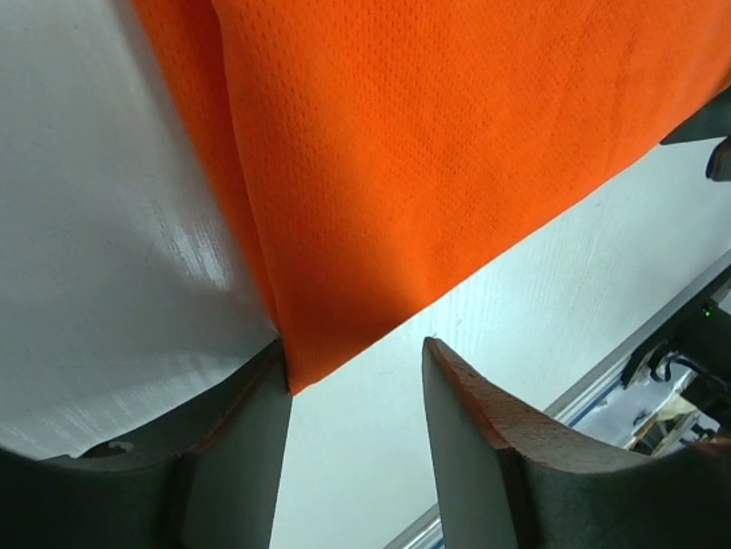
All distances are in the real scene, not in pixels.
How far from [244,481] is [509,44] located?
9.5 centimetres

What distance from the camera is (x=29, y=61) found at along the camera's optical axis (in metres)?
0.072

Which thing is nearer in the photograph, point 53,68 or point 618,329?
point 53,68

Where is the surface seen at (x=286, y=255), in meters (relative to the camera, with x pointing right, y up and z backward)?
(-0.016, 0.004, -0.105)

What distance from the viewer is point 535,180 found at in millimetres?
133

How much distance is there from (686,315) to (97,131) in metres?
0.574

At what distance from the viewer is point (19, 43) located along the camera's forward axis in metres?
0.070

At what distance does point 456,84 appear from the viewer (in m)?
0.097

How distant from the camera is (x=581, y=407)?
0.489 metres

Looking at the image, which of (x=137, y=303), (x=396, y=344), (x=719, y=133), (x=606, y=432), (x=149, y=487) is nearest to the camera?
(x=149, y=487)

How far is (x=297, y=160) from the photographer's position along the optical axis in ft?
0.292

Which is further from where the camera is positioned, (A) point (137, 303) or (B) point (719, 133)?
(B) point (719, 133)

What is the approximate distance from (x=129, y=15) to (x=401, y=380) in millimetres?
161

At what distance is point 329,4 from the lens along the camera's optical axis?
0.243ft

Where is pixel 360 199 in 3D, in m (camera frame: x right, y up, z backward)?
(-0.001, 0.014, -0.099)

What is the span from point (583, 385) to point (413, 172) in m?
0.399

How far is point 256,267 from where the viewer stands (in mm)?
116

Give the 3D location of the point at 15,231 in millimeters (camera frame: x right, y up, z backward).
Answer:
(-57, 7, -84)

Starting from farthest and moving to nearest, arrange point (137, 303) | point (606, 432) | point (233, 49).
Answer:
point (606, 432) → point (137, 303) → point (233, 49)

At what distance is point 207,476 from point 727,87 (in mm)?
236

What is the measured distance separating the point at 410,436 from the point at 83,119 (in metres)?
0.209

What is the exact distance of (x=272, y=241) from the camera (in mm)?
102

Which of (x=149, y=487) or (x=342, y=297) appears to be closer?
(x=149, y=487)
